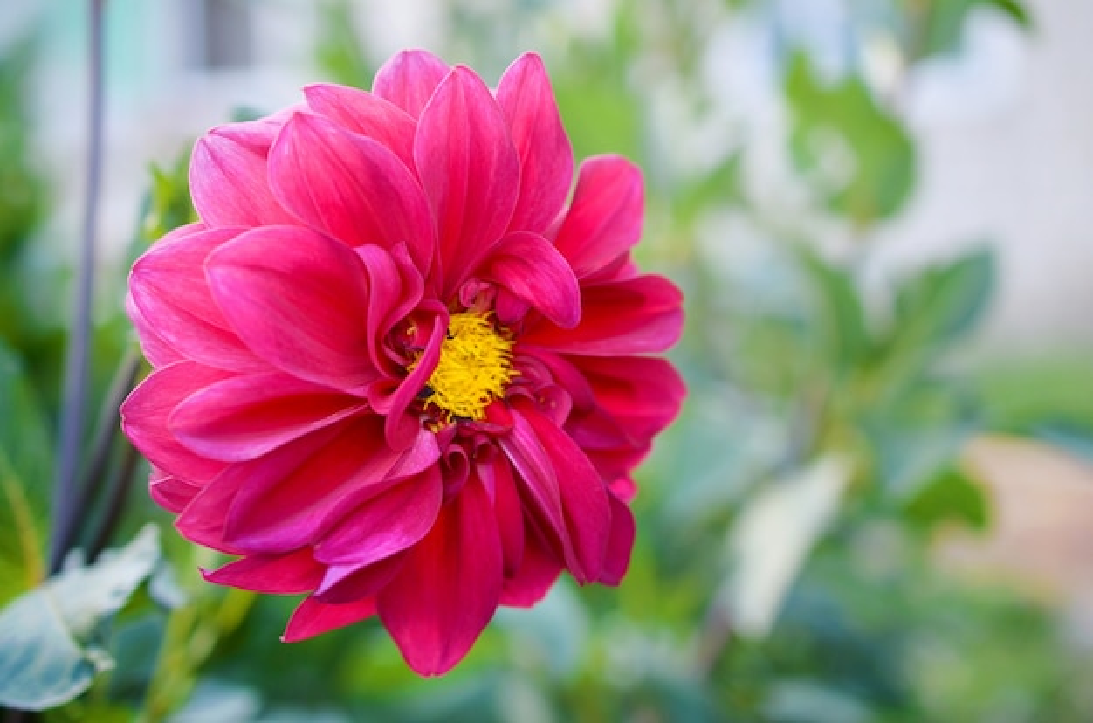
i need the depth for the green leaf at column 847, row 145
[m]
Roughly 0.623 m
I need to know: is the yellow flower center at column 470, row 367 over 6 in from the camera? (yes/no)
Yes
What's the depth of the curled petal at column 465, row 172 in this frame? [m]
Roughly 0.286 m
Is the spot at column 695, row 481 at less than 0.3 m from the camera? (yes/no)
No
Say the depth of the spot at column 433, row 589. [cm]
Roughly 28.6 cm
